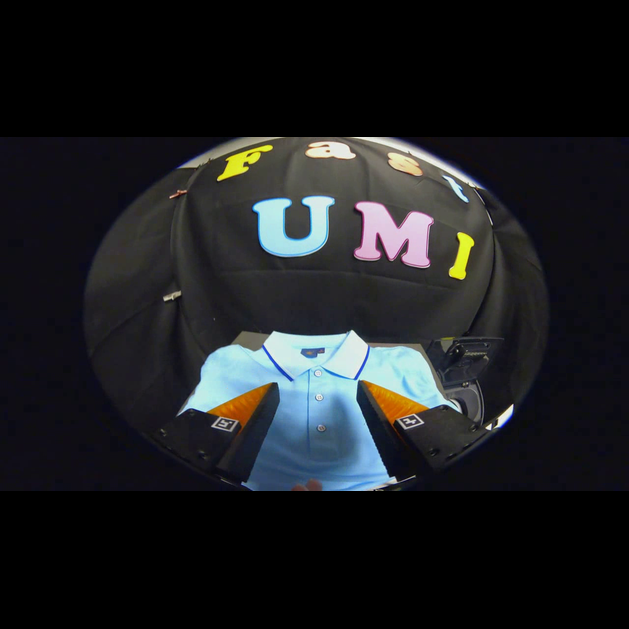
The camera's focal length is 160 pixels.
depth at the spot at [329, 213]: 50.2 centimetres
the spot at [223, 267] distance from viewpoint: 62.7 centimetres
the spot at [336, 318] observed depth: 74.8 centimetres
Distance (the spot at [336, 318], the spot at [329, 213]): 54.1 centimetres
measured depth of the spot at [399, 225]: 50.4 centimetres
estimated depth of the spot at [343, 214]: 50.3 centimetres
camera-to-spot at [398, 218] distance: 48.2 centimetres
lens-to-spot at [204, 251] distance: 57.2 centimetres
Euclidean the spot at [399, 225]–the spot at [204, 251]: 90.1 centimetres
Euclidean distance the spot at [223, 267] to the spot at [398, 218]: 82.6 centimetres
